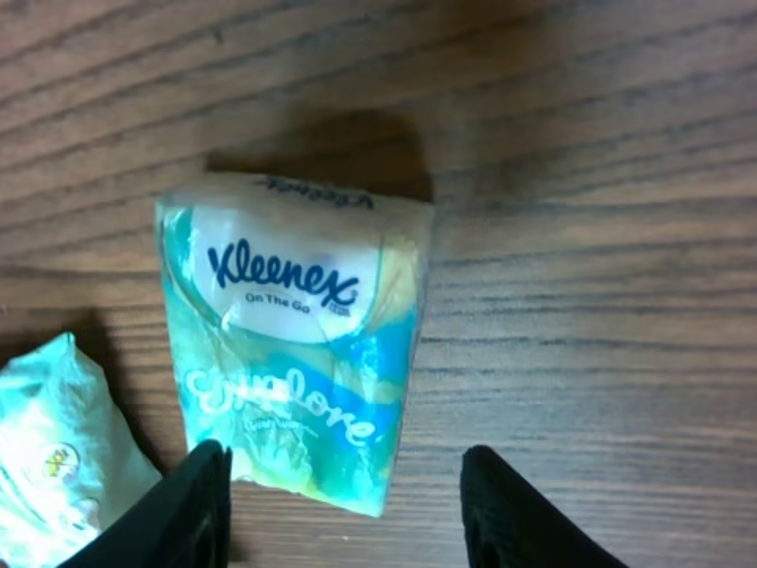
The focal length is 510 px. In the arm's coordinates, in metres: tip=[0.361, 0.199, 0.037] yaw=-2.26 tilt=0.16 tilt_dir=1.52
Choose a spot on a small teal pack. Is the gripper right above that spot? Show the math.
Small teal pack: pixel (295, 254)
Going straight down, the gripper lands at: (367, 420)
Error right in the image ≈ -0.014 m
Error up in the image ≈ 0.035 m
Image right, in the arm's axes = (cos(yaw), sin(yaw)) = (cos(-2.26), sin(-2.26)) = (-0.636, -0.772)
Image up, in the arm's axes = (-sin(yaw), cos(yaw)) = (0.772, -0.636)
Move = error right · image right + error up · image up = -0.014 · (-0.636, -0.772) + 0.035 · (0.772, -0.636) = (0.036, -0.011) m
Goal = tip + move = (0.361, 0.199) + (0.036, -0.011) = (0.397, 0.188) m
Distance to move = √(0.036² + (-0.011)²) = 0.038 m
Lined up (within 0.02 m)? 0.038 ≥ 0.02, so no
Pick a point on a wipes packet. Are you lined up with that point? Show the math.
Wipes packet: pixel (11, 456)
Going straight down, the gripper lands at: (367, 420)
Error right in the image ≈ -0.090 m
Error up in the image ≈ -0.025 m
Image right, in the arm's axes = (cos(yaw), sin(yaw)) = (cos(-2.26), sin(-2.26)) = (-0.636, -0.772)
Image up, in the arm's axes = (-sin(yaw), cos(yaw)) = (0.772, -0.636)
Move = error right · image right + error up · image up = -0.090 · (-0.636, -0.772) + (-0.025) · (0.772, -0.636) = (0.038, 0.085) m
Goal = tip + move = (0.361, 0.199) + (0.038, 0.085) = (0.399, 0.284) m
Distance to move = √(0.038² + 0.085²) = 0.093 m
Lined up (within 0.02 m)? 0.093 ≥ 0.02, so no
